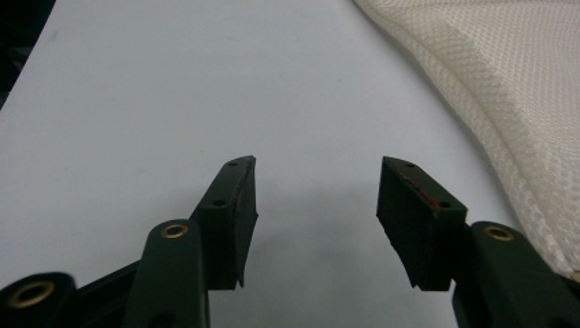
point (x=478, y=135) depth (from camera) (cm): 16.0
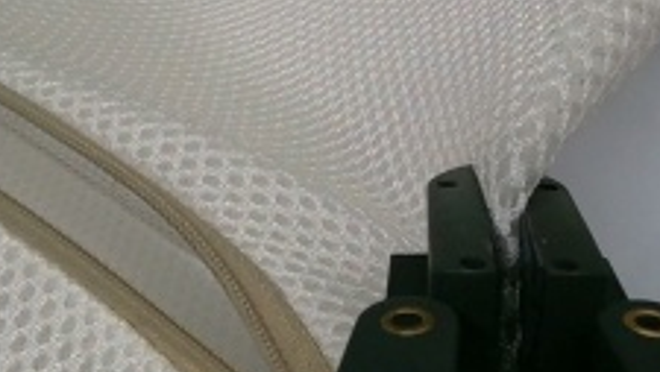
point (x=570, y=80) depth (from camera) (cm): 9.9
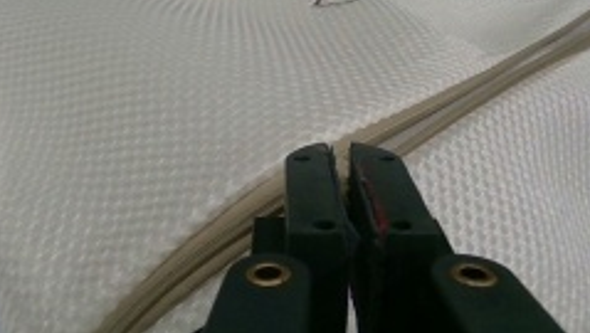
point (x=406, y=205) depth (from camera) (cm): 8.6
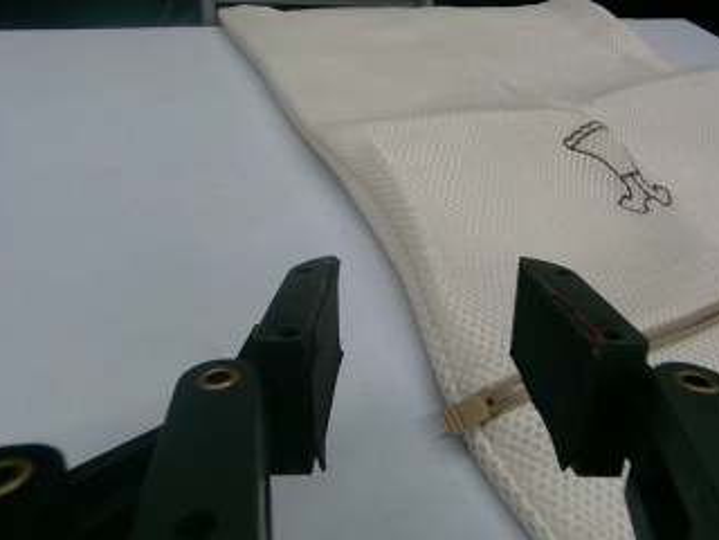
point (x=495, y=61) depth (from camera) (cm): 43.6
